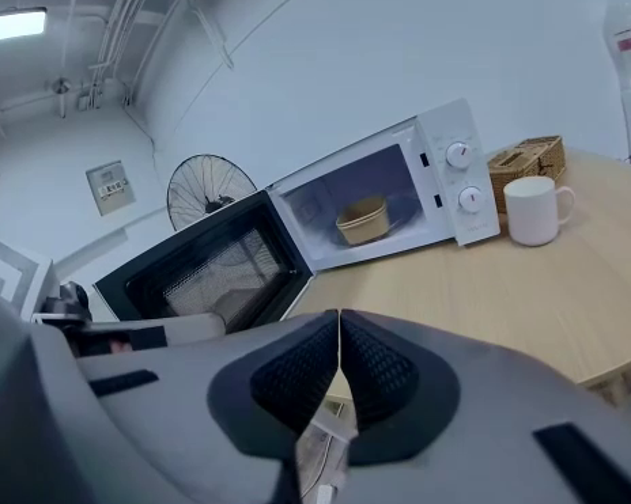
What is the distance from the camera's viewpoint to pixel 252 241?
0.429 metres

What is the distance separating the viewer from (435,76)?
65.7 centimetres

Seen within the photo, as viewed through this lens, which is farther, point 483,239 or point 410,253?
point 410,253

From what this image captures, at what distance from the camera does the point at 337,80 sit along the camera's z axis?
2.923ft

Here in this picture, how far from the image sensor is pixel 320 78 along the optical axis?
3.047 ft

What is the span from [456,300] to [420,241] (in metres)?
0.159

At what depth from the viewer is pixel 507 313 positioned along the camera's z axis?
19.4cm

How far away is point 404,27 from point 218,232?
122.6 centimetres

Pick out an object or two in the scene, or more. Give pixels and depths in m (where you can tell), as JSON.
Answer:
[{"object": "white microwave", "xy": [446, 178], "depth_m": 0.277}, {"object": "yellow food container", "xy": [365, 222], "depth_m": 0.420}, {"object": "white mug", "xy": [536, 209]}]

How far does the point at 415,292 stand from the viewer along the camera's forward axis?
0.324 meters

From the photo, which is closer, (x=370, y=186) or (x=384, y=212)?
(x=384, y=212)

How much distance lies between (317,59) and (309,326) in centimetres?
137.5

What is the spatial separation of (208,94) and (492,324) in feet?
7.503

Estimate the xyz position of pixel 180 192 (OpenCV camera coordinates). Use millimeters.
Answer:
(-994, -398, 1340)

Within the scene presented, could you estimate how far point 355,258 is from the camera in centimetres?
47.6

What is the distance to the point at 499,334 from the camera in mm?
183

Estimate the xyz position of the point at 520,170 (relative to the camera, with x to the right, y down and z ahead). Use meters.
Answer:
(0.385, -0.139, 0.258)

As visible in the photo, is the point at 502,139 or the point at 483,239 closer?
the point at 483,239
